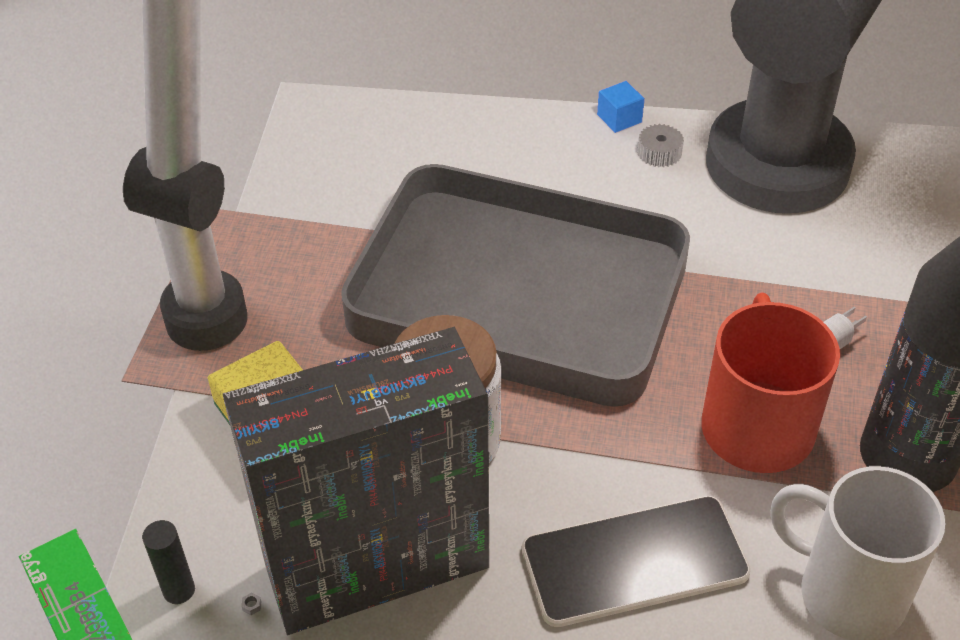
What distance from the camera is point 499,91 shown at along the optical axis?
256.8 cm

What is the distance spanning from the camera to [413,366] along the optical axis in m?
0.83

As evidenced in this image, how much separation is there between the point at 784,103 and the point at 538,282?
0.27 meters

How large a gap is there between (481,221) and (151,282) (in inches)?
46.21

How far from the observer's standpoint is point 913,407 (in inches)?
37.05

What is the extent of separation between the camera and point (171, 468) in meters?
1.03

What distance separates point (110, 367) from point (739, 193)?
1.24 metres

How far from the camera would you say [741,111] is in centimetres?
125.8

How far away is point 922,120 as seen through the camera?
2498 millimetres

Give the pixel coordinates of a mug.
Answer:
(774, 363)

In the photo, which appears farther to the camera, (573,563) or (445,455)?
(573,563)

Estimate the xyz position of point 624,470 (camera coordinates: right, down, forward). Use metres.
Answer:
(0.113, 0.117, 1.025)

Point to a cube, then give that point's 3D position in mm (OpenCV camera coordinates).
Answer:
(620,106), at (136, -206, 1269)

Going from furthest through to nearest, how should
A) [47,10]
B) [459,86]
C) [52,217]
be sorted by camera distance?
[47,10], [459,86], [52,217]

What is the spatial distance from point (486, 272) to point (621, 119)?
0.23 m

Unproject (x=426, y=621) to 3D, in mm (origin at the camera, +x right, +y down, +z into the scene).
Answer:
(-38, 215, 940)

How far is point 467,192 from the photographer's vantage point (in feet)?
4.00

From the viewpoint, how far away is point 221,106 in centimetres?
254.6
